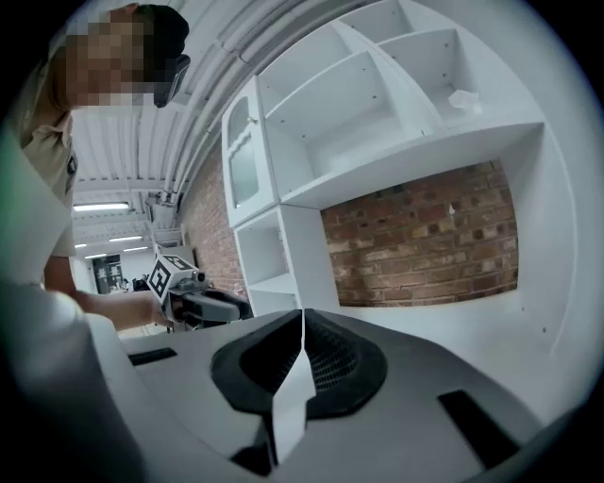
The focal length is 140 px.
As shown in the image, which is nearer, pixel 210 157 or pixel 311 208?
pixel 311 208

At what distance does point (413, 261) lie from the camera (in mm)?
455

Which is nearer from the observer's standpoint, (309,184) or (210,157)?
(309,184)

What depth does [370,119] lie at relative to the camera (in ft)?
1.341

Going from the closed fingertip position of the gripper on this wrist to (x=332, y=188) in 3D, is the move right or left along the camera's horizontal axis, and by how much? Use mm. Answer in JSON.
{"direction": "right", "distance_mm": 84}

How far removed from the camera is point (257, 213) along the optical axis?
446 millimetres

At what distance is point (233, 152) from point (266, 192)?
0.320m

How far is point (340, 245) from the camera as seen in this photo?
0.628m

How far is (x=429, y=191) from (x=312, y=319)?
0.585 meters

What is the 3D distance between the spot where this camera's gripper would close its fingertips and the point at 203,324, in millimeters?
249

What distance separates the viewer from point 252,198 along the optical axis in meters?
0.440

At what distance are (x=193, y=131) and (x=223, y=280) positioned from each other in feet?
5.540

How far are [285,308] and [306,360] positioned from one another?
30.5 centimetres

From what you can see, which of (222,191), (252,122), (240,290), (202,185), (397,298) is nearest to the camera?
(252,122)

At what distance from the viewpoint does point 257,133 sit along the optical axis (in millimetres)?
402

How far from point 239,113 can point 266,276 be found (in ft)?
2.516

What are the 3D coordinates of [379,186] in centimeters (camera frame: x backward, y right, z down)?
(-40.1, 24.2, -17.2)

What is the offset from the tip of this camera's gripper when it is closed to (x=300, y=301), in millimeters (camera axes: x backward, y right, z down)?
(-279, 0, 118)

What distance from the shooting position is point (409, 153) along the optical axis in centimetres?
21.0

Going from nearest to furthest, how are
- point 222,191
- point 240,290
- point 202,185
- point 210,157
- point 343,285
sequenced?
point 343,285, point 240,290, point 222,191, point 210,157, point 202,185

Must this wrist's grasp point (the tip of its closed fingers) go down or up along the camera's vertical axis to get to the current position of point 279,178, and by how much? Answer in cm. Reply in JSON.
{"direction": "up", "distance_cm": 24.1}

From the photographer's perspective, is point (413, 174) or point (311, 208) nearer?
point (413, 174)

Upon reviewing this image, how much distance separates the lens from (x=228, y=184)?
1.779 feet

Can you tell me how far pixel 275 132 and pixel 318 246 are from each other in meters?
0.443

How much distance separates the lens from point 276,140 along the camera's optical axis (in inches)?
16.96

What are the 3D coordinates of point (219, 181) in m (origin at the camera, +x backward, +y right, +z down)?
(-1.298, -0.867, -0.617)

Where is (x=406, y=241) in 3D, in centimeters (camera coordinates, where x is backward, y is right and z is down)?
(-46.7, 38.7, 0.0)
